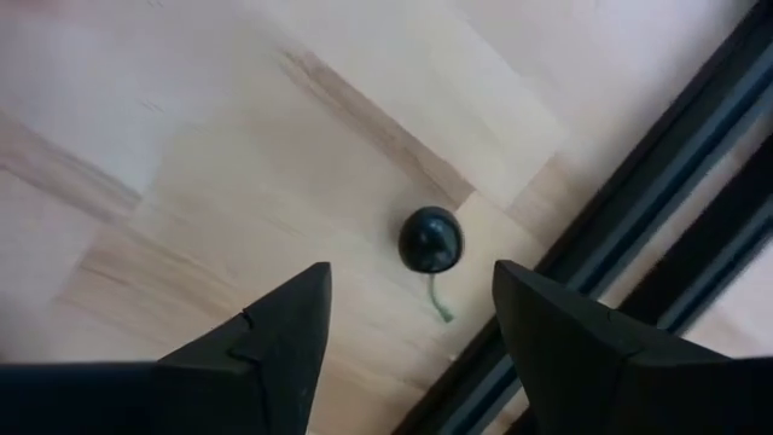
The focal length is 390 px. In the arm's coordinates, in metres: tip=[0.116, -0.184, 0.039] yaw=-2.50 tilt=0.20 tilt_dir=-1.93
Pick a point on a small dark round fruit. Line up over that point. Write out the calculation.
Small dark round fruit: at (430, 233)
Where the gripper would land: (392, 235)
Gap right in the picture ≈ 0.012 m
Gap up in the picture ≈ 0.003 m
Picture right, in the arm's axes = (cos(yaw), sin(yaw)) = (cos(-2.50), sin(-2.50)) = (-0.801, -0.598)
Picture up, in the arm's axes = (-sin(yaw), cos(yaw)) = (0.598, -0.801)
Move = gap right * picture right + gap up * picture up = 0.012 * (-0.801, -0.598) + 0.003 * (0.598, -0.801) = (-0.008, -0.010) m
Target = tip + move = (0.116, -0.184) + (-0.008, -0.010) = (0.108, -0.194) m
Length of the move = sqrt((-0.008)^2 + (-0.010)^2) = 0.013 m
Already lined up (within 0.02 m)? 0.013 < 0.02, so yes
